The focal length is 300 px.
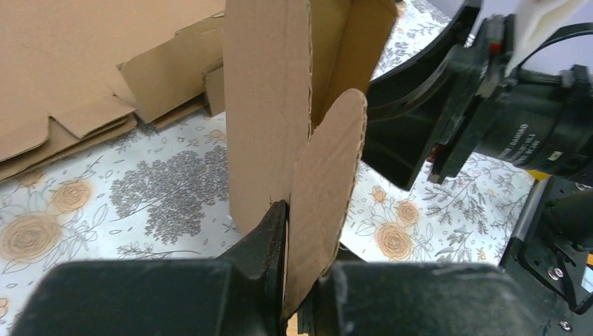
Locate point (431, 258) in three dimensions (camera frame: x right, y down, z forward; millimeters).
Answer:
(144, 94, 321)

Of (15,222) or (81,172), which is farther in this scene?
(81,172)

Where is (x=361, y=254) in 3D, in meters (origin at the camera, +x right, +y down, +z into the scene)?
(0.064, 0.084, 0.303)

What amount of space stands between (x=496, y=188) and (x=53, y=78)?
1.743 feet

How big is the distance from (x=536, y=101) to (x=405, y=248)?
0.642 ft

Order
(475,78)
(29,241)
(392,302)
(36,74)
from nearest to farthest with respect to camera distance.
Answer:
(392,302), (475,78), (29,241), (36,74)

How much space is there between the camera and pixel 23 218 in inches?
9.49

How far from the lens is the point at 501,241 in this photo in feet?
1.168

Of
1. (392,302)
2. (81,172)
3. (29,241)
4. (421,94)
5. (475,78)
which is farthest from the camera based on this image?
(81,172)

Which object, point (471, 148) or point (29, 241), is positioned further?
point (29, 241)

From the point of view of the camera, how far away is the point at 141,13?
14.33 inches

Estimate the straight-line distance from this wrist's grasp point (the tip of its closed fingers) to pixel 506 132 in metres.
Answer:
0.132

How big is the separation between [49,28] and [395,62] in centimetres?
45.0

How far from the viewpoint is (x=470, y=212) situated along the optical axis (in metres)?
0.366

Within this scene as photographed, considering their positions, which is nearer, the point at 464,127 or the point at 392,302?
the point at 392,302

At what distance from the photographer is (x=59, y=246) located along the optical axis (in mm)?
238

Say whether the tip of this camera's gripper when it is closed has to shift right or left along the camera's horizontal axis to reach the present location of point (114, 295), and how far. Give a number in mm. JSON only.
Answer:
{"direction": "left", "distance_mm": 17}

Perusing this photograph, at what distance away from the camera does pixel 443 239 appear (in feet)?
1.105

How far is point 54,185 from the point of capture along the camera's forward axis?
259 millimetres

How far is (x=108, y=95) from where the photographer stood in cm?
30.5

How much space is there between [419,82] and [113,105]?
274 millimetres

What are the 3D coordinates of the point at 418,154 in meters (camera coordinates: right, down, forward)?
(0.079, -0.011, 0.196)

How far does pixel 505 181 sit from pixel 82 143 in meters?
0.500

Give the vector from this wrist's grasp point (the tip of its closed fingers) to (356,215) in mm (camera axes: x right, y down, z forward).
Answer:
(65, 29, 173)

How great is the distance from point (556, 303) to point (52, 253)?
493 mm

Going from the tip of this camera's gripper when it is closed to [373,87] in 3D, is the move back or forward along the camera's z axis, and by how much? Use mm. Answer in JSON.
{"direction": "forward", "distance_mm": 91}

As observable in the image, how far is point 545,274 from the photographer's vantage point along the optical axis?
338 millimetres
